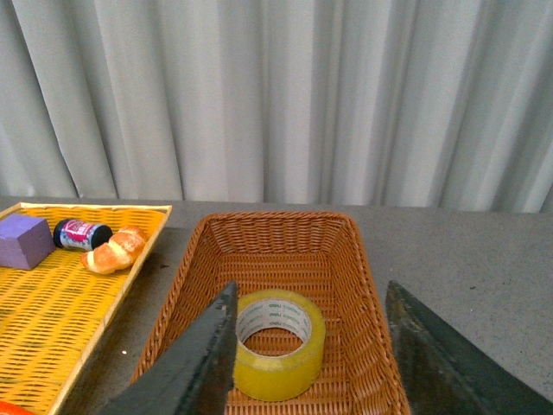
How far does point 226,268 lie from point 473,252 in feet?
1.353

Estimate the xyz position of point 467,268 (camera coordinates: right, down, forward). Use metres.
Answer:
(0.300, 0.089, 0.540)

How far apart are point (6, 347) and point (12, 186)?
0.476 m

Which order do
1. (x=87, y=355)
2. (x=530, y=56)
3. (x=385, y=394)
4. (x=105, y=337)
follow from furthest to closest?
(x=530, y=56), (x=105, y=337), (x=87, y=355), (x=385, y=394)

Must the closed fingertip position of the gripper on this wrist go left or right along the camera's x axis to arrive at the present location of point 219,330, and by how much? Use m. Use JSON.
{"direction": "left", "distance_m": 0.021}

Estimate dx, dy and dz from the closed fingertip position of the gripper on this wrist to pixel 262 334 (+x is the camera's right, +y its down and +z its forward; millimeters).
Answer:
(-26, 128, 322)

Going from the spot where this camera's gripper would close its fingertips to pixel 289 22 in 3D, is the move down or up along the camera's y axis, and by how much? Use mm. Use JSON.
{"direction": "up", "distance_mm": 336}

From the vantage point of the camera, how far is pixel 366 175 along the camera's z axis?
690mm

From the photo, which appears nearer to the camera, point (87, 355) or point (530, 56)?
point (87, 355)

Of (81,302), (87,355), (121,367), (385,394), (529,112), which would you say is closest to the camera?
(385,394)

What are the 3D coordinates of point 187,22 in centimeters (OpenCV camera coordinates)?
(-14.9, -31.4, 56.6)

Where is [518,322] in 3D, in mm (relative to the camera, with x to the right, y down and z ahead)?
(316, 145, 445)

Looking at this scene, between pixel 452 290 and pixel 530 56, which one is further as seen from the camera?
pixel 530 56

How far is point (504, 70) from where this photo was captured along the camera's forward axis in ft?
1.920

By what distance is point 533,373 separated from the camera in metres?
0.382

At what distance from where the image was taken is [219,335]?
0.078 m

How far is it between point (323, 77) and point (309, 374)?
49.0 cm

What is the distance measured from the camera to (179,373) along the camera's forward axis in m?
0.064

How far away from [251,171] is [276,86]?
17.2 centimetres

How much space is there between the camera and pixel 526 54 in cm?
55.3

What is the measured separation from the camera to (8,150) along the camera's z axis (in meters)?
0.693

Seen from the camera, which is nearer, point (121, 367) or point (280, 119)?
point (121, 367)

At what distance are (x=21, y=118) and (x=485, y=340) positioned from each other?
84.2 centimetres

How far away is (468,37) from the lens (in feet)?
1.801

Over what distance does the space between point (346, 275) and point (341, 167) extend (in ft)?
1.016

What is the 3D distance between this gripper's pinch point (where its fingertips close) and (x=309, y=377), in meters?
0.289

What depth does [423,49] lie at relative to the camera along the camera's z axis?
592 millimetres
